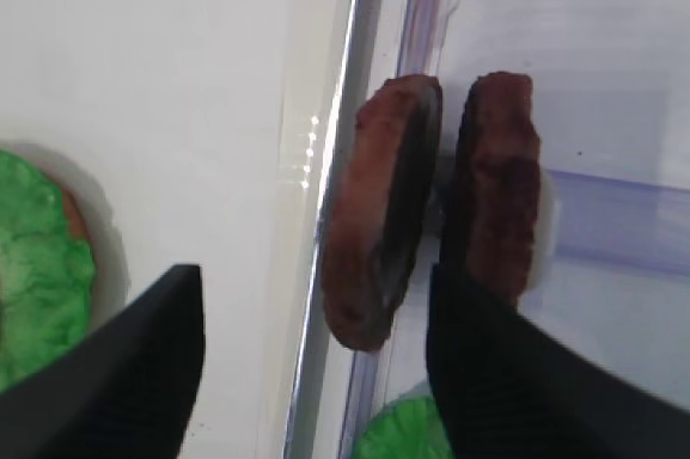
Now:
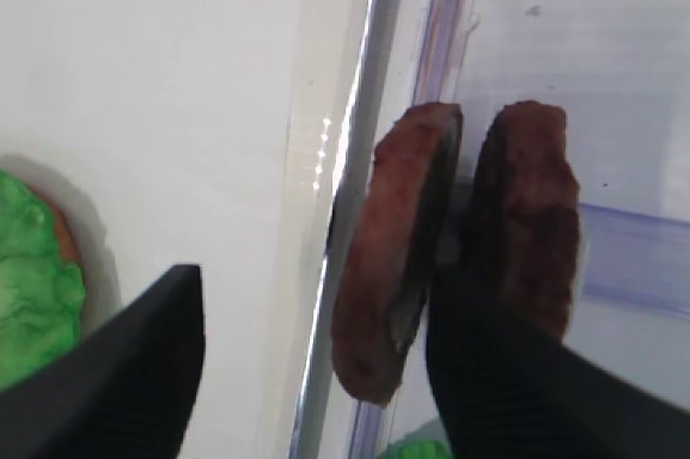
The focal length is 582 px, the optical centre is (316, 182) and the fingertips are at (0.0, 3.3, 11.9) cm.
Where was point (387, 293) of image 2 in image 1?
[370, 242]
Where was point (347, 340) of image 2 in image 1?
[335, 288]
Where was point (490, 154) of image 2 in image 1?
[466, 123]
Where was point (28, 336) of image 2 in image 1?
[41, 310]
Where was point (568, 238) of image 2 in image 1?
[530, 186]
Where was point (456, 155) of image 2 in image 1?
[437, 129]
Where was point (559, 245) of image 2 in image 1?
[521, 191]
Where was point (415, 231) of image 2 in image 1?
[394, 186]
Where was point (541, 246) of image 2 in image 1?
[505, 193]
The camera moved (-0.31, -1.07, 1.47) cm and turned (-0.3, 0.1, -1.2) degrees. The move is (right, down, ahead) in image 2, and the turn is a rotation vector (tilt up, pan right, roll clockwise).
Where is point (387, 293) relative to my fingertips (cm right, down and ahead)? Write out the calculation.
Same point in image 1: (370, 242)
Lens distortion: small
Without the rotation = (370, 242) rotated by (0.3, -0.1, 1.2) degrees = (368, 240)
Parallax in y = 240 - 293 = -53 px
Pixels from centre = 240 - 182 = 58 px
Depth = (focal length * move down - pixels from centre * move ahead) / parallax = (582 * (-1.07) - 58 * 1.47) / (-53) = (-622.74 - 85.26) / (-53) = -708 / (-53) = 13.4 cm
Right of the camera = (x - centre x) * depth / focal length = (387 - 316) * 13.4 / 582 = 1.6 cm
Down from the camera = (y - centre y) * depth / focal length = (293 - 182) * 13.4 / 582 = 2.6 cm
Offset = (right, down, depth) - fingertips = (1.6, 2.6, 13.4) - (0.0, 3.3, 11.9) = (1.6, -0.7, 1.5) cm
If I closed now, would that point be between the fingertips? no
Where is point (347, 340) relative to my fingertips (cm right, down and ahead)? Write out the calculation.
Same point in image 1: (335, 288)
Lens distortion: small
Without the rotation = (335, 288) rotated by (0.3, -0.1, 1.2) degrees = (332, 285)
Parallax in y = 285 - 340 = -55 px
Pixels from centre = 285 - 182 = 103 px
Depth = (focal length * move down - pixels from centre * move ahead) / parallax = (582 * (-1.07) - 103 * 1.47) / (-55) = (-622.74 - 151.41) / (-55) = -774.15 / (-55) = 14.1 cm
Right of the camera = (x - centre x) * depth / focal length = (347 - 316) * 14.1 / 582 = 0.8 cm
Down from the camera = (y - centre y) * depth / focal length = (340 - 182) * 14.1 / 582 = 3.8 cm
Offset = (right, down, depth) - fingertips = (0.8, 3.8, 14.1) - (0.0, 3.3, 11.9) = (0.8, 0.5, 2.2) cm
If I closed now, would that point be between the fingertips? no
